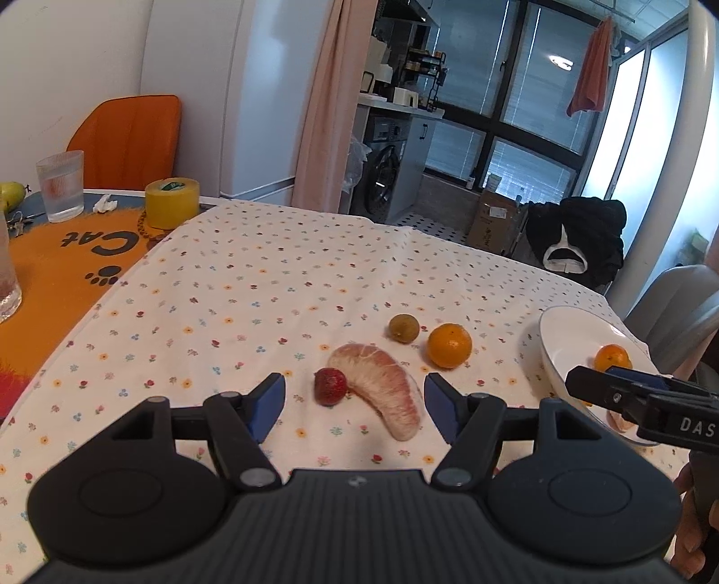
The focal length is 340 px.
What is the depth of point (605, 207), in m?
1.011
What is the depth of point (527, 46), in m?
1.829
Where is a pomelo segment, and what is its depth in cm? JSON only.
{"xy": [382, 390], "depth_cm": 23.6}
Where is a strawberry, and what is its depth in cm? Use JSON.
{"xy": [330, 387], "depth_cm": 22.3}
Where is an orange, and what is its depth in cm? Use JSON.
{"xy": [450, 346], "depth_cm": 27.3}
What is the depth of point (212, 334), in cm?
25.9
